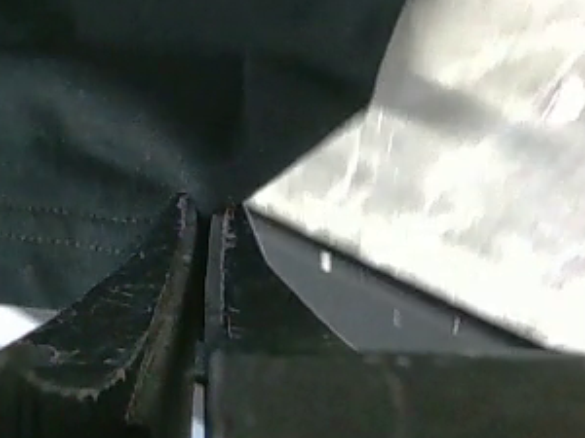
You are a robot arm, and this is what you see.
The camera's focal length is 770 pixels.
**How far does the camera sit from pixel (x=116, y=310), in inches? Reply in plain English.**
Along the camera's viewing axis, pixel (x=116, y=310) is 3.5in out.

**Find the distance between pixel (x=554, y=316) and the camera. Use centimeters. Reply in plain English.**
From the viewpoint of this photo, pixel (x=554, y=316) is 21.7cm away.

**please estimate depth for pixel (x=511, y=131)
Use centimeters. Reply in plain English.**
The distance between the lens and pixel (x=511, y=131) is 19.0cm.

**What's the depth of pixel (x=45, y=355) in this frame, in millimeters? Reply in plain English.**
Pixel (x=45, y=355) lies at roughly 73mm from the camera.

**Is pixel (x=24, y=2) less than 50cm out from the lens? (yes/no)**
Yes

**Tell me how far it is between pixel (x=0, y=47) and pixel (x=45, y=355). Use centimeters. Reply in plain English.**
As the crow flies, pixel (x=0, y=47) to pixel (x=45, y=355) is 16.6cm.

